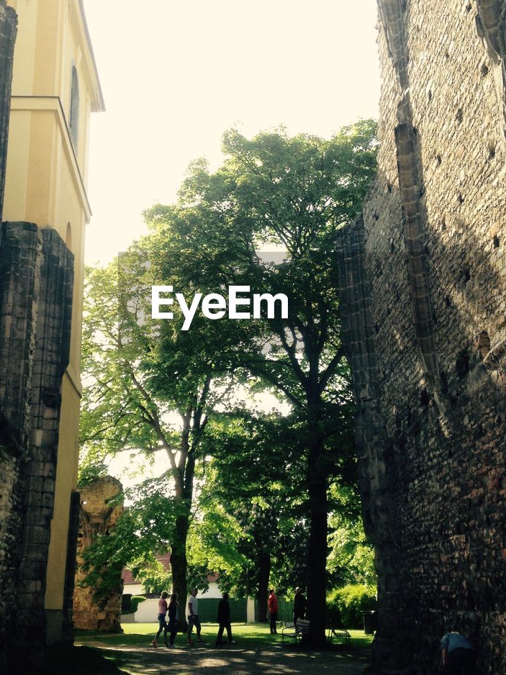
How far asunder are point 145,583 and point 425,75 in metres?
18.1

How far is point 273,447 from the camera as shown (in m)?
19.8

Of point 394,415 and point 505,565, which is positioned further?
point 394,415

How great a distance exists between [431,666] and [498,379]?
5262 millimetres

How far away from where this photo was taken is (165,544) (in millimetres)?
22920

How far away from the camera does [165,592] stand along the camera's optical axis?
20354mm

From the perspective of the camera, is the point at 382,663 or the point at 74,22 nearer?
the point at 382,663

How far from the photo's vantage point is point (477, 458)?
973cm

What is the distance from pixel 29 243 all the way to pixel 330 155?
1060 cm

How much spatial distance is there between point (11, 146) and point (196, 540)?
1471 cm

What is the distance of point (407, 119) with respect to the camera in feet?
42.3

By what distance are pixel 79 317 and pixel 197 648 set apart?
8715 mm

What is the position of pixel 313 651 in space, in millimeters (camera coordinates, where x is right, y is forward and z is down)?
(1307, 18555, 6828)

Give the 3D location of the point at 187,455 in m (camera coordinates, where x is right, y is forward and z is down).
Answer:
(-1.93, 24.69, 3.48)

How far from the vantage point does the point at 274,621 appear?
87.6ft

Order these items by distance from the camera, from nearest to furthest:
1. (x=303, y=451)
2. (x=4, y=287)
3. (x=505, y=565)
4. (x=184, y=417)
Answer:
(x=505, y=565)
(x=4, y=287)
(x=303, y=451)
(x=184, y=417)

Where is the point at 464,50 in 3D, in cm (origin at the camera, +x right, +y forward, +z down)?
(253, 996, -344)

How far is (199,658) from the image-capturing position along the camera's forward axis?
1575 cm

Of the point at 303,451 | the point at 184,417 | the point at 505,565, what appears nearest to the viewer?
the point at 505,565

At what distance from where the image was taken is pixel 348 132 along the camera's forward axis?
2291 centimetres

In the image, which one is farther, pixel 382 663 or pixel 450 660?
pixel 382 663

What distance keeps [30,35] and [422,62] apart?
10857mm

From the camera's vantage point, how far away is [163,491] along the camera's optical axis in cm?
2298
